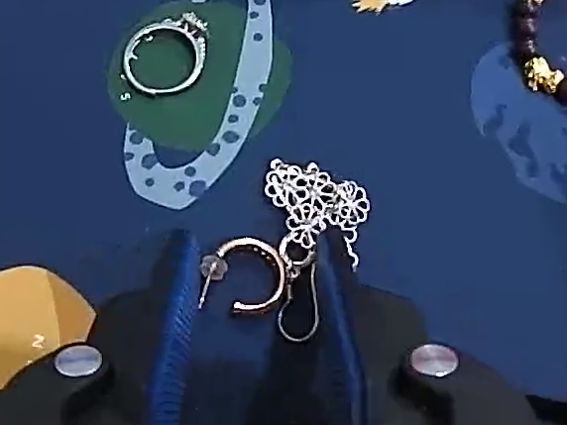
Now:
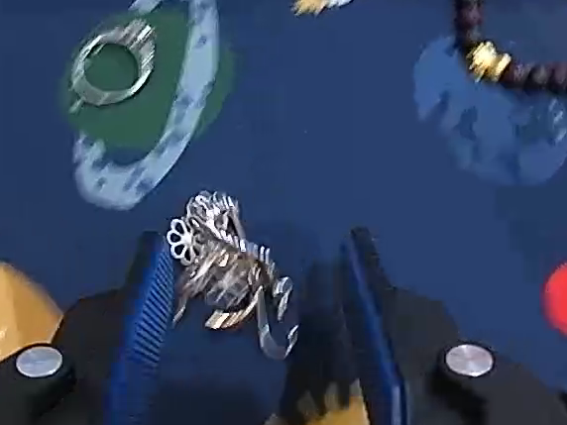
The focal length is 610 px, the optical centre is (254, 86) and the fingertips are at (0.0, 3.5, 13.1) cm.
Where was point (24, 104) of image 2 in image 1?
[68, 93]
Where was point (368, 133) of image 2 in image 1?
[425, 142]
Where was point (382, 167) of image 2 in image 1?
[439, 179]
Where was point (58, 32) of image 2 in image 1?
[106, 17]
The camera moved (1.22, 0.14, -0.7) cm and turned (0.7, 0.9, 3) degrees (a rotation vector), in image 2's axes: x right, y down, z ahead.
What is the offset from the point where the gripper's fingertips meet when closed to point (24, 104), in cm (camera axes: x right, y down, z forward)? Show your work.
Match in image 1: (68, 93)
Lens distortion: too large to triangulate
Depth ≈ 15.1 cm
Right of the camera ≈ -6.0 cm
Down from the camera ≈ 0.5 cm
Offset = (right, down, depth) - fingertips = (-6.0, 0.5, 15.1) - (0.0, 3.5, 13.1) = (-6.0, -3.0, 2.0) cm
Between the fingers? no
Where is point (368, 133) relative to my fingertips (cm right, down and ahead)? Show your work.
Match in image 1: (425, 142)
Lens distortion: too large to triangulate
Depth ≈ 15.9 cm
Right of the camera = (x - centre x) × depth / focal length = (368 - 254) × 15.9 / 610 = 3.0 cm
Down from the camera = (y - centre y) × depth / focal length = (133 - 86) × 15.9 / 610 = 1.2 cm
Offset = (right, down, depth) - fingertips = (3.0, 1.2, 15.9) - (0.0, 3.5, 13.1) = (3.0, -2.3, 2.8) cm
Between the fingers? no
